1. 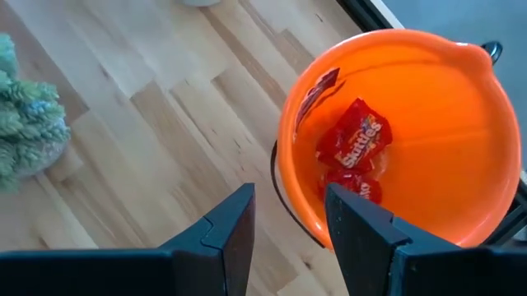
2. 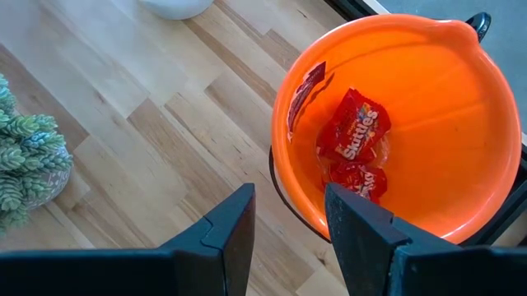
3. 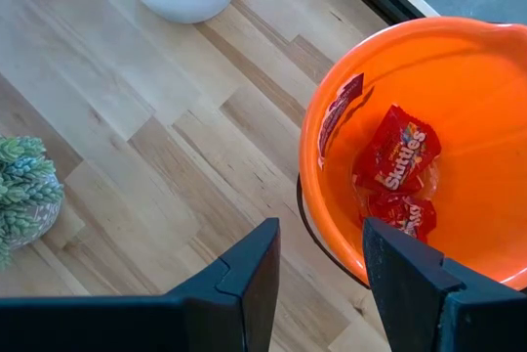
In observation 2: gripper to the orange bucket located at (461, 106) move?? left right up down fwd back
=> Right 5.6 in; up 0.5 in; forward 4.4 in.
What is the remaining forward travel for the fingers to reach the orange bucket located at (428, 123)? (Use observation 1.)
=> 5.6 in.
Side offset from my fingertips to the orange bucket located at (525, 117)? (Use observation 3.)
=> Right 5.5 in.
